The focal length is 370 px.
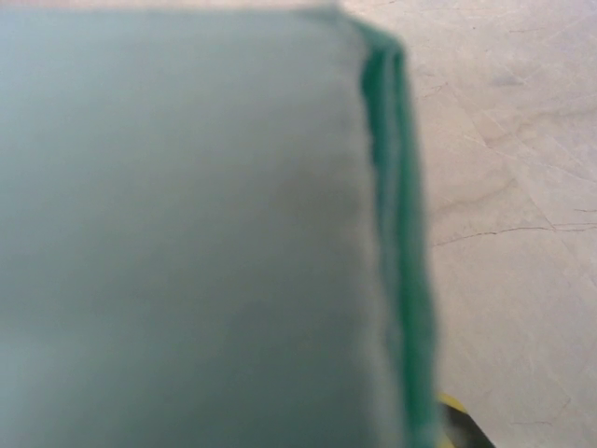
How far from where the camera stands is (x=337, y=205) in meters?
0.172

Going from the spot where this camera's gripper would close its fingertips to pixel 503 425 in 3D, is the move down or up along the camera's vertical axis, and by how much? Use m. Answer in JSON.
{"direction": "down", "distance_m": 0.037}

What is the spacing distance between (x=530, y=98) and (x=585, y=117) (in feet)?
0.078

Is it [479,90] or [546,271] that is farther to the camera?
[479,90]

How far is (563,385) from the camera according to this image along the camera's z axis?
0.432ft

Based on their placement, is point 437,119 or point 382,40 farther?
point 382,40

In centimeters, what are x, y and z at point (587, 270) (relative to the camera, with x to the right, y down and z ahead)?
(11.5, 1.8, 14.2)

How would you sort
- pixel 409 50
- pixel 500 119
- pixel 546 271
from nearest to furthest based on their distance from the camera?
pixel 546 271 < pixel 500 119 < pixel 409 50

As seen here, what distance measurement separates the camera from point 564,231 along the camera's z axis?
0.148 m

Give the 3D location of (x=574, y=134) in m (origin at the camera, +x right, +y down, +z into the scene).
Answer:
(0.124, -0.040, 0.160)

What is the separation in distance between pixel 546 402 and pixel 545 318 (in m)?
0.030

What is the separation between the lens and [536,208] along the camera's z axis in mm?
154

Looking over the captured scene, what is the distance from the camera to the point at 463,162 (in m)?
0.167

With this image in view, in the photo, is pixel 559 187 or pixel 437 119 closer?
pixel 559 187

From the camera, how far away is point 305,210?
17.4cm

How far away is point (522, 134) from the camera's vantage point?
0.543ft

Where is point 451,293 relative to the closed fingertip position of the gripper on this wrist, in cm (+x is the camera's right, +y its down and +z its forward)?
(6.3, -0.7, 5.7)

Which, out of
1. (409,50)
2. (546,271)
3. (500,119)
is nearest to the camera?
(546,271)

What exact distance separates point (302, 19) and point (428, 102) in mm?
87

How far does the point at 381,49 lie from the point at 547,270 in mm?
136

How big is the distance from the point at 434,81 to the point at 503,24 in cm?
4.8

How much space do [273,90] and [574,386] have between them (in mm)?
185

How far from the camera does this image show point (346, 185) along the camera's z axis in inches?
6.88

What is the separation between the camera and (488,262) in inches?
5.93

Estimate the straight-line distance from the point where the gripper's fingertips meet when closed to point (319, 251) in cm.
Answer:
7.5

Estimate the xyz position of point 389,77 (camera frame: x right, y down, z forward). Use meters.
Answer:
(0.050, -0.077, 0.191)
